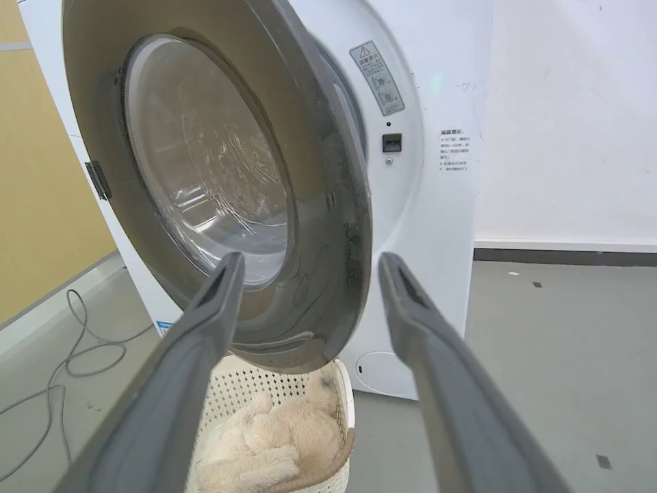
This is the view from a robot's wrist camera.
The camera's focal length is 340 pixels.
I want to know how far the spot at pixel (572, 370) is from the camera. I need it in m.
0.663 meters

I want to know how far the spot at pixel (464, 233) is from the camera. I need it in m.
0.424 meters

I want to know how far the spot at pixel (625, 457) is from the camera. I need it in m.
0.518 meters

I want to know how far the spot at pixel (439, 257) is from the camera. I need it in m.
0.452 meters

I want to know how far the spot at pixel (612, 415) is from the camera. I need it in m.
0.577 meters

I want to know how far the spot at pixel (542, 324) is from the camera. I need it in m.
0.773 meters

